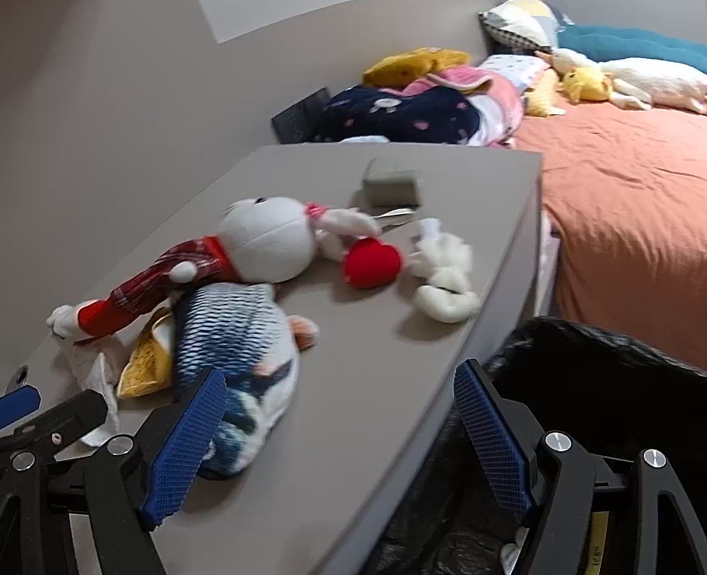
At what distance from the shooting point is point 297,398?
0.793ft

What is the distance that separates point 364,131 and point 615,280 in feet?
2.06

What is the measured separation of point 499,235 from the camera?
0.30m

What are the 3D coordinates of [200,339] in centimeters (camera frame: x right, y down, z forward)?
(-9.6, 3.4, 21.7)

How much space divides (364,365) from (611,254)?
69.8 cm

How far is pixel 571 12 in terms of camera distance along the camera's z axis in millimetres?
1727

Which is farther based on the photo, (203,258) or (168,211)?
(168,211)

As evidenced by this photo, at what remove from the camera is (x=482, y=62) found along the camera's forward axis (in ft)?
4.74

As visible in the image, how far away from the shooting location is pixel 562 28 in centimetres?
133.6

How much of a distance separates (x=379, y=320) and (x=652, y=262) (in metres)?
0.71

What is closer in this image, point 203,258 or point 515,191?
point 203,258

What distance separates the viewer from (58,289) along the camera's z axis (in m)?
0.42

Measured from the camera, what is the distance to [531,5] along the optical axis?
133.3 cm

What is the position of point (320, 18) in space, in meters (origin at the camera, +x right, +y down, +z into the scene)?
(-0.069, -0.600, 0.665)

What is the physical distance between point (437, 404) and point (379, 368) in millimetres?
46

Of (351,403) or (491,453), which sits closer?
(491,453)

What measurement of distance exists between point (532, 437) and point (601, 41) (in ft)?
6.44

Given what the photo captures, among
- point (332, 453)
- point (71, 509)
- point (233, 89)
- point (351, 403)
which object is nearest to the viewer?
point (71, 509)

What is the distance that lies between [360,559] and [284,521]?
0.07 m

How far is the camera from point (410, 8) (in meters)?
0.91

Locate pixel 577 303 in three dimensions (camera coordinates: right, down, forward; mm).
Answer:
(540, 43, 773)

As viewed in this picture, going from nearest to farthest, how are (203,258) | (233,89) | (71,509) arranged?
(71,509)
(203,258)
(233,89)

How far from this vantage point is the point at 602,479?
0.07m
